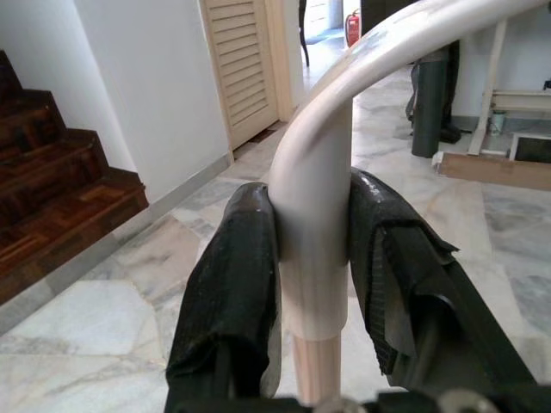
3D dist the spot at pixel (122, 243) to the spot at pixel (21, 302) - 35.6 cm
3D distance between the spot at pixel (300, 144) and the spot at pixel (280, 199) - 1.5 cm
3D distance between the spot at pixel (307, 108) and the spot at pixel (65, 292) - 131.2 cm
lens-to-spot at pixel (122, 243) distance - 130.9 cm
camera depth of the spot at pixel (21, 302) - 104.3 cm
